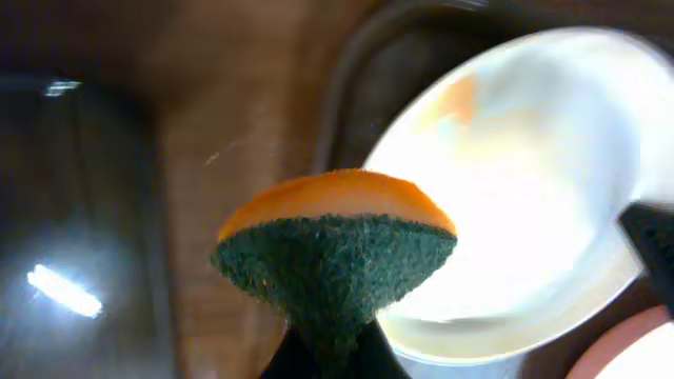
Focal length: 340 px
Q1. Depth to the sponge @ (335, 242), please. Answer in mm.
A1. Looks like 68 mm.

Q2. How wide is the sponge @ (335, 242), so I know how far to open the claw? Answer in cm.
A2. About 4.0 cm across.

